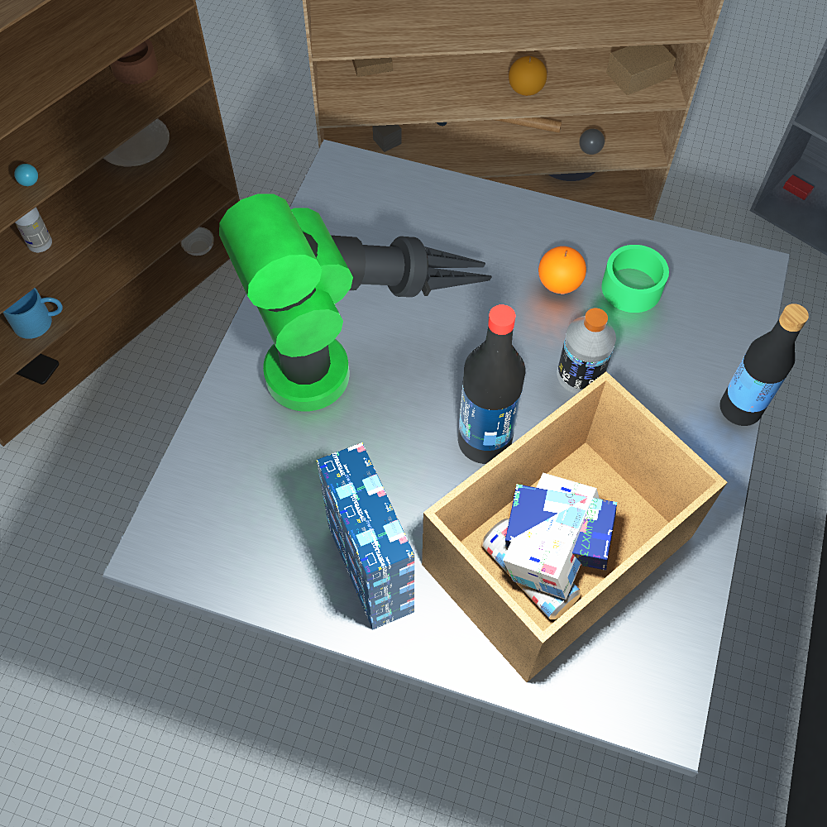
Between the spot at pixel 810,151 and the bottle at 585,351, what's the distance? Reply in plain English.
It comes to 1.7 m.

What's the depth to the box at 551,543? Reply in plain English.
1.2 m or so.

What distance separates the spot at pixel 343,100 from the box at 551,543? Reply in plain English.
Just about 1.3 m.

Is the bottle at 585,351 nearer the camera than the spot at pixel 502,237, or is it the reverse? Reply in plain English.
The bottle at 585,351 sits closer.

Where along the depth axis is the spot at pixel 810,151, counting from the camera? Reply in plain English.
2.7 m or so.

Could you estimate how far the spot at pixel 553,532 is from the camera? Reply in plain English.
It's 1.2 m away.

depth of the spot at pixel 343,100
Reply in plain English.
I'd say 2.1 m.

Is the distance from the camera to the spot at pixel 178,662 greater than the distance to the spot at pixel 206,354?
no

